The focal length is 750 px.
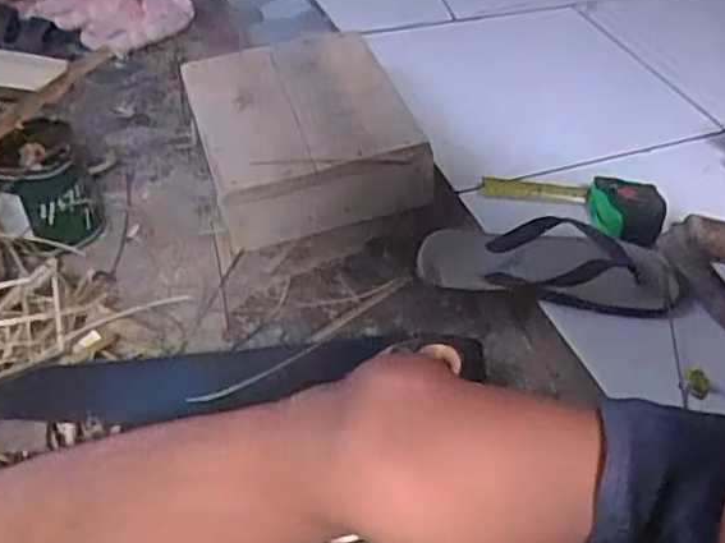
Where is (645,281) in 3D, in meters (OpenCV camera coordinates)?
(0.276, 0.010, 0.707)

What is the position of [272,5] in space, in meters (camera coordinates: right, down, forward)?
(-0.129, -0.394, 1.139)

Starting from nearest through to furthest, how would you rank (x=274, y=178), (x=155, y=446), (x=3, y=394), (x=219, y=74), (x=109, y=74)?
(x=155, y=446) < (x=3, y=394) < (x=274, y=178) < (x=219, y=74) < (x=109, y=74)

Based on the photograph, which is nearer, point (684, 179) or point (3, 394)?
point (3, 394)

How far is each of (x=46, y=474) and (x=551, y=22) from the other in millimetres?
931

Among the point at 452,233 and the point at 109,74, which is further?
the point at 109,74

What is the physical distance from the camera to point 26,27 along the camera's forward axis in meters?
1.064

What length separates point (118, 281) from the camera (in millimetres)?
814

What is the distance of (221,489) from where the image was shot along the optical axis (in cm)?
50.4

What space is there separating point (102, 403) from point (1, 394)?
69 millimetres

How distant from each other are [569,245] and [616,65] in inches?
24.60

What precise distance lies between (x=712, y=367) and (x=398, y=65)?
2.050 ft

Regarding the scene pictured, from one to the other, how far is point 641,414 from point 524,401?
0.237 feet

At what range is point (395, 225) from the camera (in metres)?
0.861

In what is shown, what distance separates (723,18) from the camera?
1.227m

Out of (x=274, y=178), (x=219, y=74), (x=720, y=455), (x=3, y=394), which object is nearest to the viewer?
(x=720, y=455)

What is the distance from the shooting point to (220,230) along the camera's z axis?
82.5cm

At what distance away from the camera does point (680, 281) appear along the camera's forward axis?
0.704 meters

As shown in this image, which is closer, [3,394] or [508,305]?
[3,394]

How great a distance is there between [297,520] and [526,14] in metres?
0.873

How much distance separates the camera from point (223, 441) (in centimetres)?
51.6

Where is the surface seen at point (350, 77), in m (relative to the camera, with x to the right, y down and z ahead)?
(-0.012, -0.229, 0.895)

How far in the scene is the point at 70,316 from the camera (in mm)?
705
